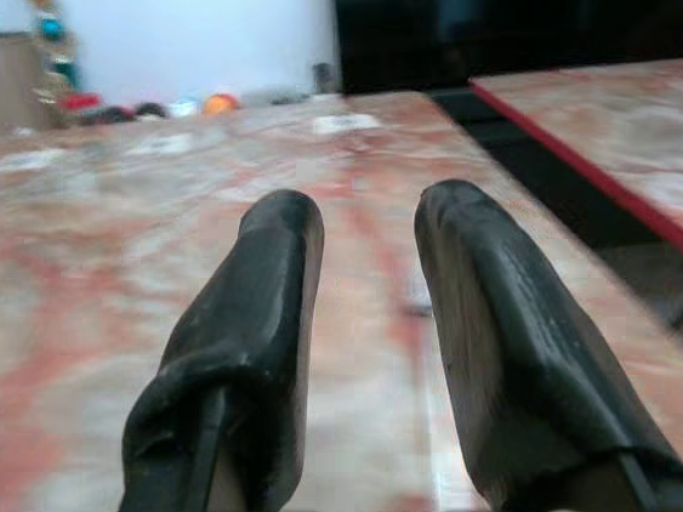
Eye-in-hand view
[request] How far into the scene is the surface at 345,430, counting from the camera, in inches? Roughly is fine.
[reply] 9 inches.
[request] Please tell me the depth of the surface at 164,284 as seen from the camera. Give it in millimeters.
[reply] 384 millimeters.
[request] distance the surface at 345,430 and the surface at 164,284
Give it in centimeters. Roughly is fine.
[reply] 21 centimeters.
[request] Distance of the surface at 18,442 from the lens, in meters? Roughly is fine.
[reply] 0.25 meters.
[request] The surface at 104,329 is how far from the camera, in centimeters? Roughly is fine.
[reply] 34 centimeters.
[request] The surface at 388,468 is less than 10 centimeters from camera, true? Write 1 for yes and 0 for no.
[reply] 0
